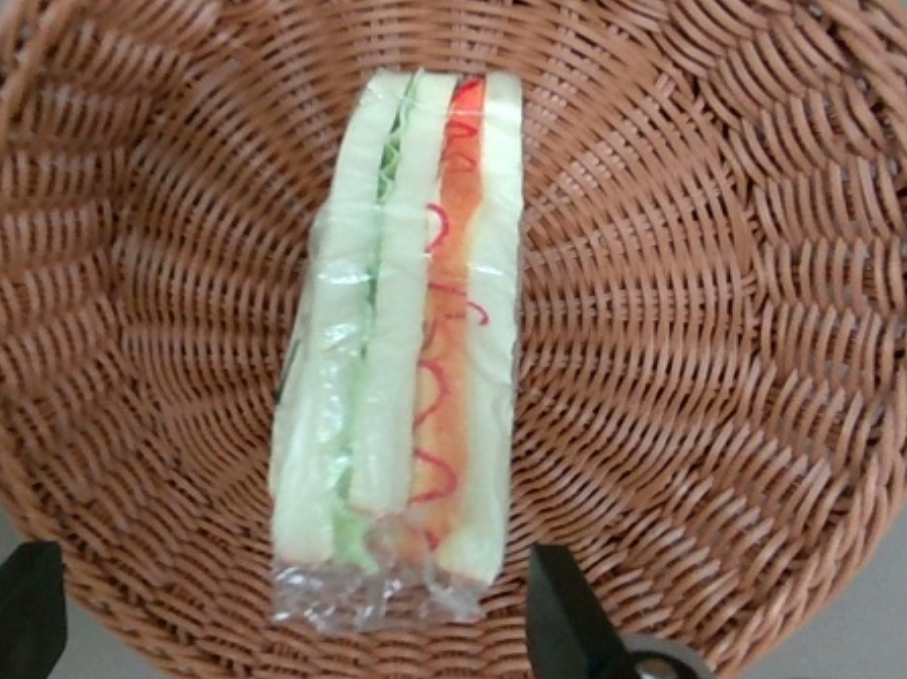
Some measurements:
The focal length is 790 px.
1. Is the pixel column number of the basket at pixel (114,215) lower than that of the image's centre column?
yes
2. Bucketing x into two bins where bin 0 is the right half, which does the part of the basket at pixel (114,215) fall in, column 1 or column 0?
column 1
